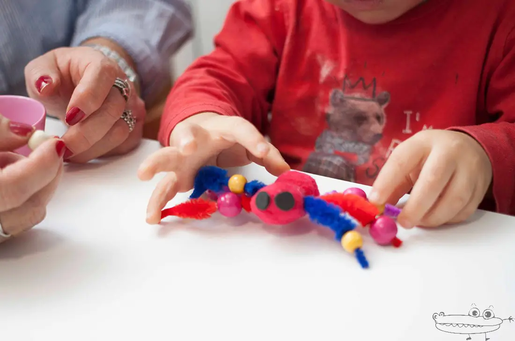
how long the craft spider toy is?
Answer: Tip to tip, the craft spider toy measures about 155 mm.
